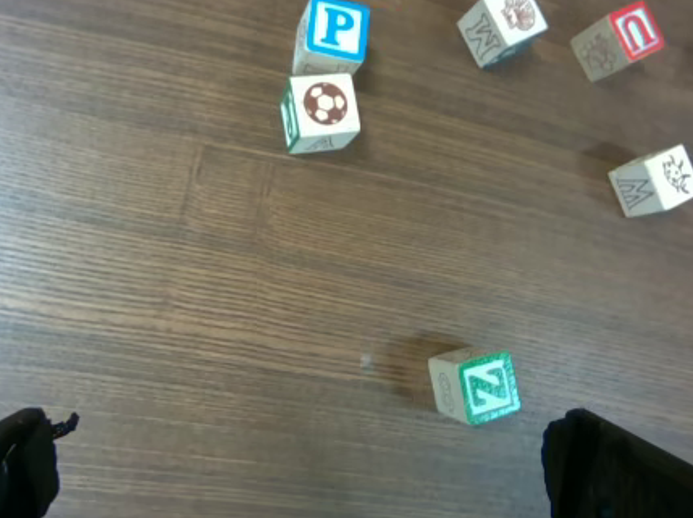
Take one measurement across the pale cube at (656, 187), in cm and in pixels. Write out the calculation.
Physical size ≈ 3.2 cm
Endpoints: (645, 157), (666, 210)
Size in pixels = √((666 - 645)² + (210 - 157)²) = 57 px
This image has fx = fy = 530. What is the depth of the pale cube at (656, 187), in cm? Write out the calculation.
Distance = focal length × physical size / size in pixels = 530 × 3.2 / 57 = 29.8 cm
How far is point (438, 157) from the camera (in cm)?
29.3
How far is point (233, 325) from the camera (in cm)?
25.6
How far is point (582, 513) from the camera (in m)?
0.088
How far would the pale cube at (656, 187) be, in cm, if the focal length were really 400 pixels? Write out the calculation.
Distance = focal length × physical size / size in pixels = 400 × 3.2 / 57 = 22.5 cm
